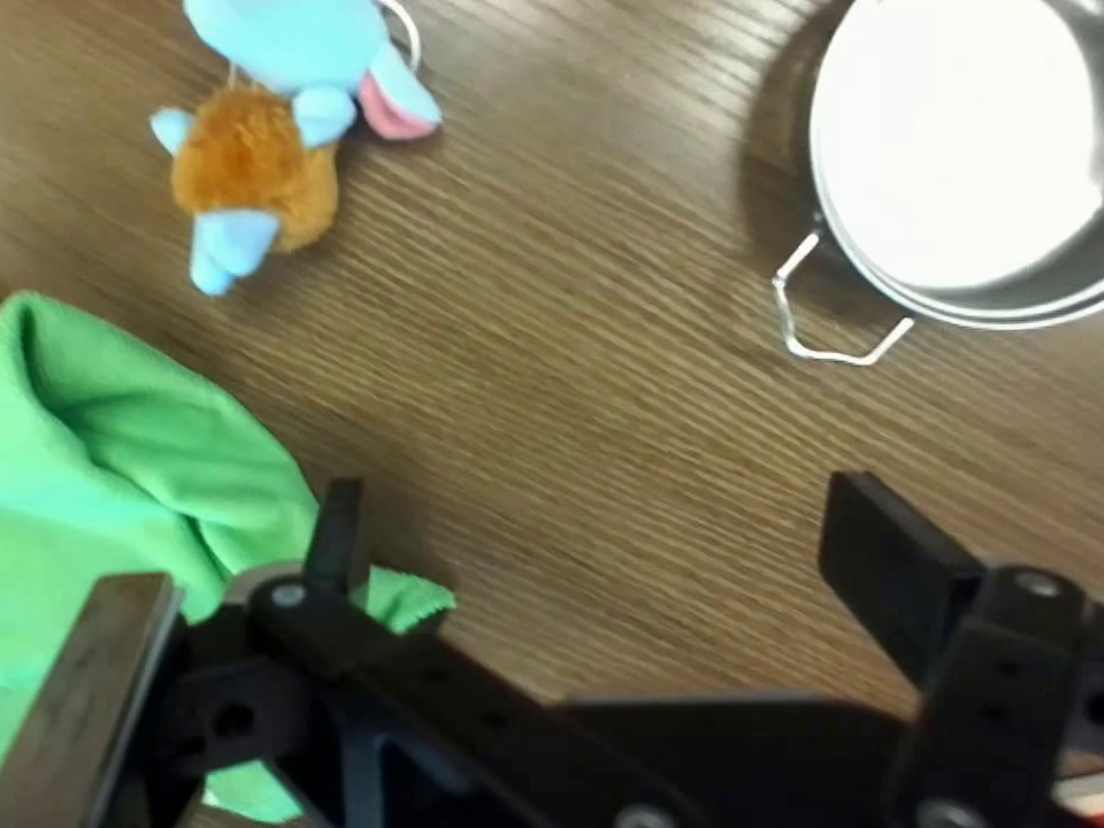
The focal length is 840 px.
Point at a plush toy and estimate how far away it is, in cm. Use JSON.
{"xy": [254, 182], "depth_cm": 21.4}
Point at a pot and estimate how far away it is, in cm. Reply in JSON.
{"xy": [1001, 107], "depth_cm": 22.8}
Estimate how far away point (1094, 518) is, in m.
0.249
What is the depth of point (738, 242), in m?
0.241
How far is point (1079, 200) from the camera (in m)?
0.231
